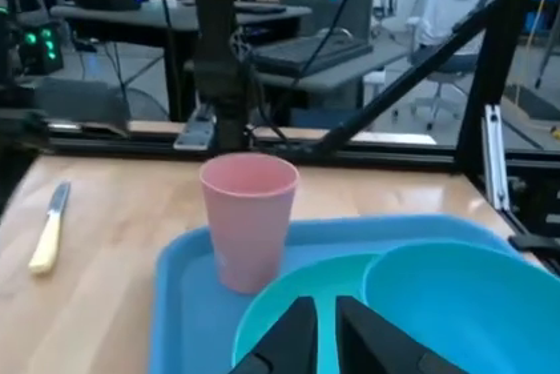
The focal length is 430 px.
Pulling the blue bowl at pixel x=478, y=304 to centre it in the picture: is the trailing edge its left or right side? Right
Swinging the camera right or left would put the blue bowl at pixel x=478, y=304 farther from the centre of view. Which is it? Left
